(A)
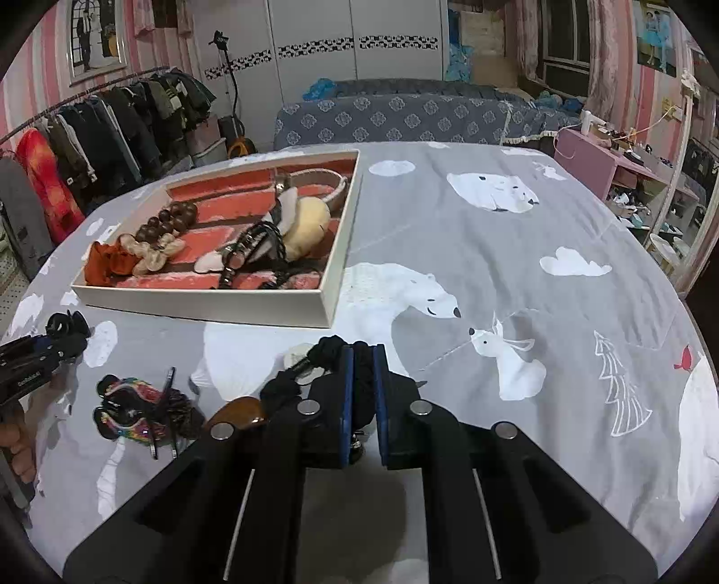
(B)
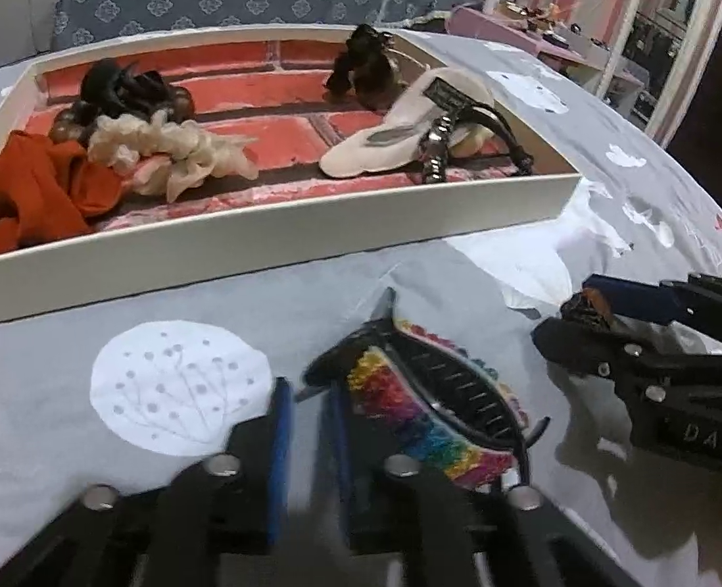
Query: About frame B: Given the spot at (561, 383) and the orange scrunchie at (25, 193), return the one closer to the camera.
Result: orange scrunchie at (25, 193)
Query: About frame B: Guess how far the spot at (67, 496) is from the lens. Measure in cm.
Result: 9
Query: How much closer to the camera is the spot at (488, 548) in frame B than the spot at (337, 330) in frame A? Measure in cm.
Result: 10
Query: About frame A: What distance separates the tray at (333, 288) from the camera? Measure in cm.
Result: 17
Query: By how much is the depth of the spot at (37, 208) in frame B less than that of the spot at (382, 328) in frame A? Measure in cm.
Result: 6
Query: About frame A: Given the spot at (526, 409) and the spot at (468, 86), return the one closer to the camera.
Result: spot at (526, 409)
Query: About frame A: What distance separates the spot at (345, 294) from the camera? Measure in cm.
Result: 19
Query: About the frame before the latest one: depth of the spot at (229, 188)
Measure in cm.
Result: 35
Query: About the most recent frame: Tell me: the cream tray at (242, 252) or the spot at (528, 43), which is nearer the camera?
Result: cream tray at (242, 252)
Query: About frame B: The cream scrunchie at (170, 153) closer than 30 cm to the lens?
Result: yes
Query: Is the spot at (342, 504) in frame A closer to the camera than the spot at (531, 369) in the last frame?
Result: yes
